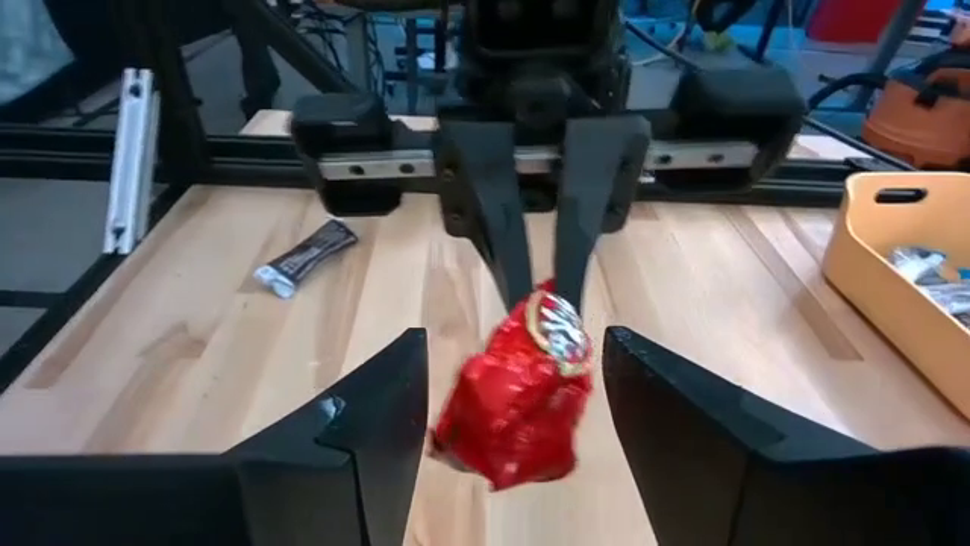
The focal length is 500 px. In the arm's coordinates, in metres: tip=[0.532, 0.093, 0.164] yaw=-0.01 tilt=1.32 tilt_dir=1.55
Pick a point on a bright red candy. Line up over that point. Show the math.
Bright red candy: at (517, 401)
Going straight down, the gripper lands at: (532, 353)
Error right in the image ≈ -0.004 m
Error up in the image ≈ -0.018 m
Image right, in the arm's axes = (cos(yaw), sin(yaw)) = (cos(-0.01), sin(-0.01)) = (1.000, -0.010)
Image up, in the arm's axes = (-sin(yaw), cos(yaw)) = (0.010, 1.000)
Move = error right · image right + error up · image up = -0.004 · (1.000, -0.010) + (-0.018) · (0.010, 1.000) = (-0.004, -0.018) m
Goal = tip + move = (0.532, 0.093) + (-0.004, -0.018) = (0.528, 0.075) m
Distance to move = √((-0.004)² + (-0.018)²) = 0.018 m
Already lined up (within 0.02 m)? 0.018 < 0.02, so yes
